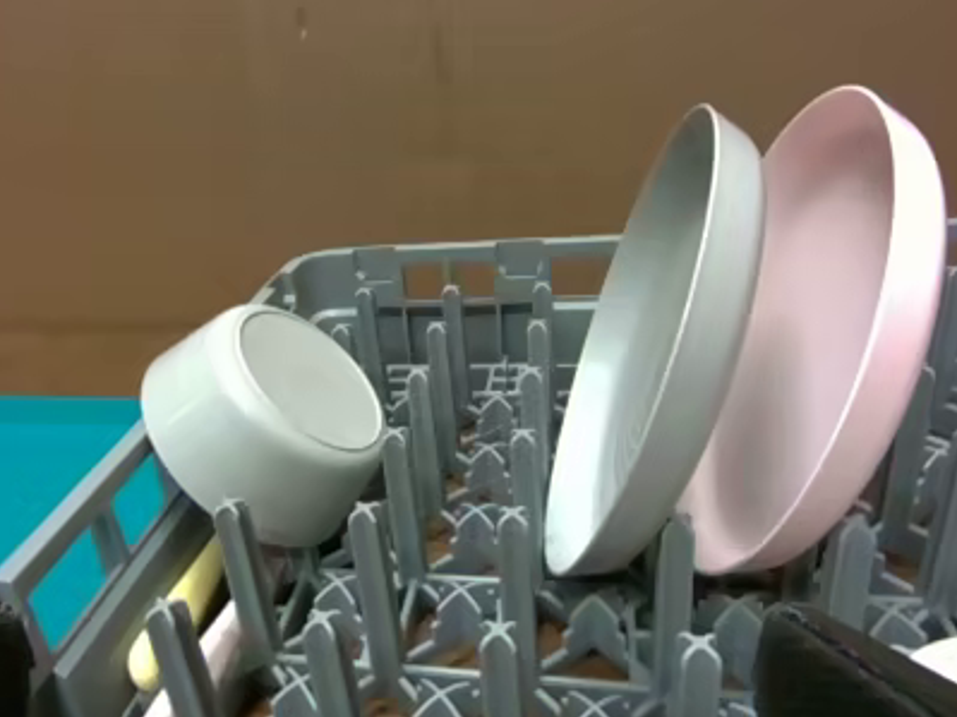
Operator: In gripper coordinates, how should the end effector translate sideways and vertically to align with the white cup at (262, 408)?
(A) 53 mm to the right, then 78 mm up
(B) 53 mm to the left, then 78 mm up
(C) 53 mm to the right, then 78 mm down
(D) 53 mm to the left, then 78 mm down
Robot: D
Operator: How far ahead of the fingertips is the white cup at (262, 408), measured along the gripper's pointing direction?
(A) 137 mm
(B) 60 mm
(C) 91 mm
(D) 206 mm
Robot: D
